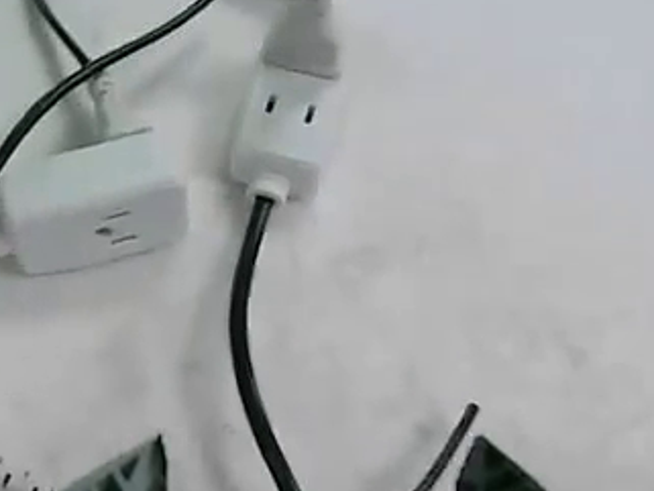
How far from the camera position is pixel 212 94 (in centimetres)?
30.1

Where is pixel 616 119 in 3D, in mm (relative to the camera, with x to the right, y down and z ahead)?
(94, -41, 318)

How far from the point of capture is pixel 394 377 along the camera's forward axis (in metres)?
0.257

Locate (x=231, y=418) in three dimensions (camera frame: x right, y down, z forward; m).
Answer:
(-0.025, 0.046, 0.243)

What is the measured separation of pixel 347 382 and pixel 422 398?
0.069 feet

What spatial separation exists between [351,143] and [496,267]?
60 millimetres

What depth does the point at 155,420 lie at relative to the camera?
0.785 ft

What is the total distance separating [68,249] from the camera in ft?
0.823

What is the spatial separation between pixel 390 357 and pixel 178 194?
0.245 feet

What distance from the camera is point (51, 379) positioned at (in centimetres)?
24.1

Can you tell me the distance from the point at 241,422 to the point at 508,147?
129 millimetres

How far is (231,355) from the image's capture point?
244 millimetres

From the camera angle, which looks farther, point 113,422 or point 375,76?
point 375,76

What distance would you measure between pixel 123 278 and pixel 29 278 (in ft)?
0.088

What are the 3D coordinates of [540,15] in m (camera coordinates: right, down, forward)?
(0.074, -0.080, 0.339)

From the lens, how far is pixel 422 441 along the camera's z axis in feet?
0.814

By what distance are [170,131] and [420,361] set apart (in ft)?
0.351

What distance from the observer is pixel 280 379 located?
251 millimetres

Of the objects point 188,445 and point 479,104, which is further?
point 479,104

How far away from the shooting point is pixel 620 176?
1.002 ft
